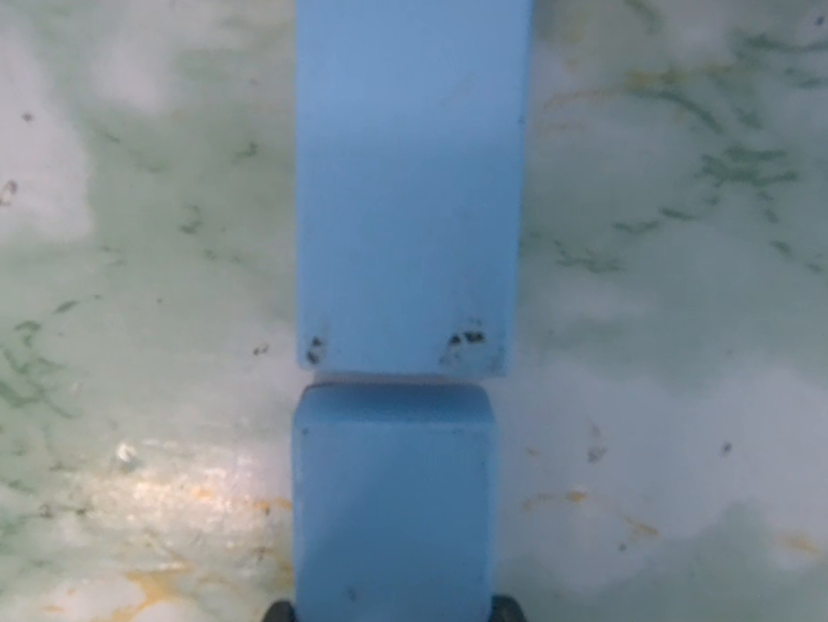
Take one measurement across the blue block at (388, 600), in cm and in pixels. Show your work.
True size: about 2.6 cm
Endpoints: (294, 600), (491, 602)
Size in pixels = sqrt((491 - 294)^2 + (602 - 600)^2) = 197 px
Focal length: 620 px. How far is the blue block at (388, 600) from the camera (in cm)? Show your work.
Distance = focal length * true size / size in pixels = 620 * 2.6 / 197 = 8.2 cm
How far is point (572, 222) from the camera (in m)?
0.09
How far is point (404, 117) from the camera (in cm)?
7.5
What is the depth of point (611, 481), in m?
0.10
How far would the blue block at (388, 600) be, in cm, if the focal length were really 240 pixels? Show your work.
Distance = focal length * true size / size in pixels = 240 * 2.6 / 197 = 3.2 cm
